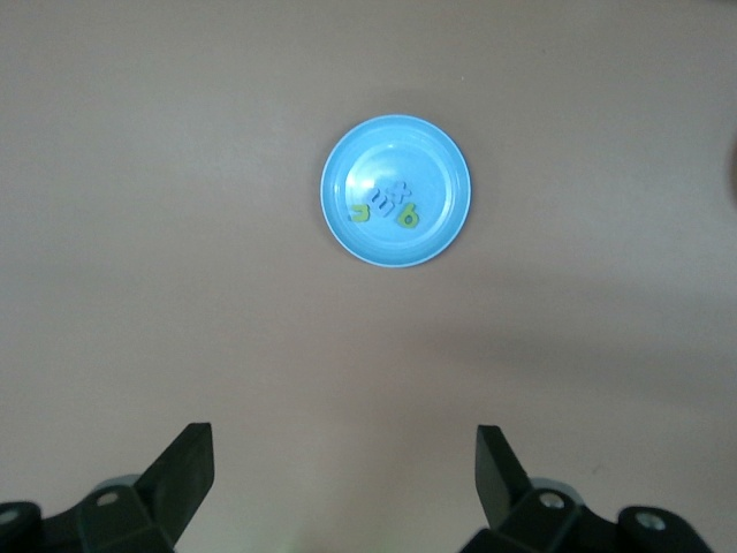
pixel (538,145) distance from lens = 23.7 inches
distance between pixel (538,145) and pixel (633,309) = 10.6 inches
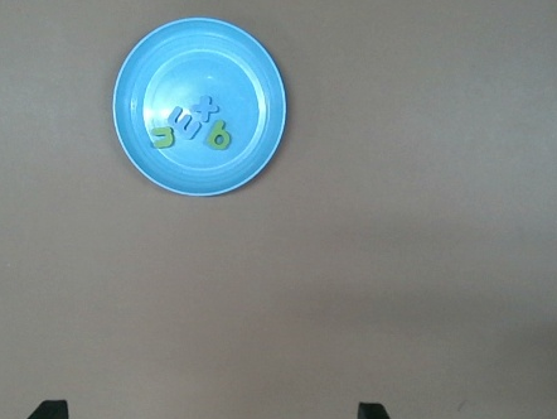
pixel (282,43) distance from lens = 23.2 inches
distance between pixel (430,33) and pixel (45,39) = 17.8 inches
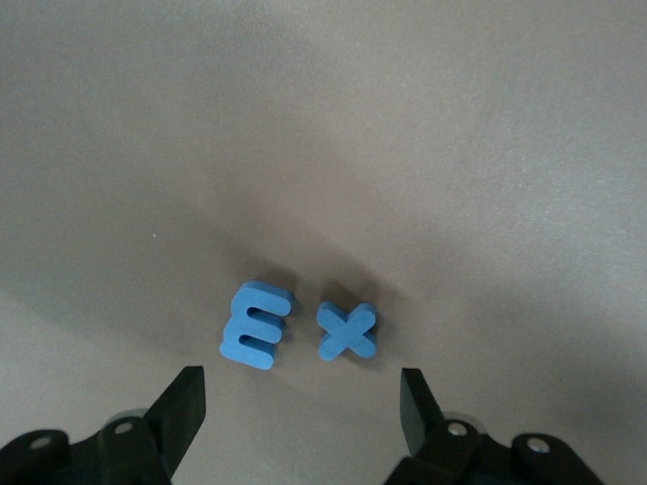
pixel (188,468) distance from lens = 7.8 inches
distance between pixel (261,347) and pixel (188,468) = 3.4 inches
